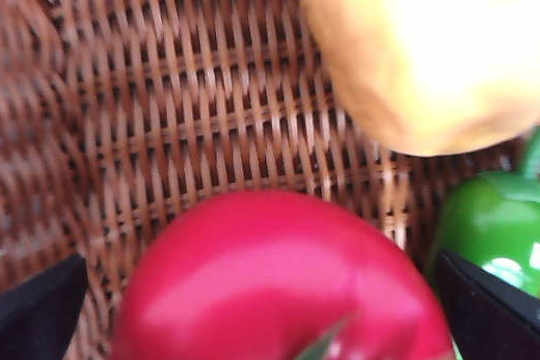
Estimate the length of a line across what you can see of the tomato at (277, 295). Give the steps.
True size ~ 6.3 cm
Opposite edges: (125, 295), (433, 295)
Apparent size = 433 - 125 = 308 px
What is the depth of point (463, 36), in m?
0.097
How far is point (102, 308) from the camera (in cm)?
15.6
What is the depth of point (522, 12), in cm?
10.1
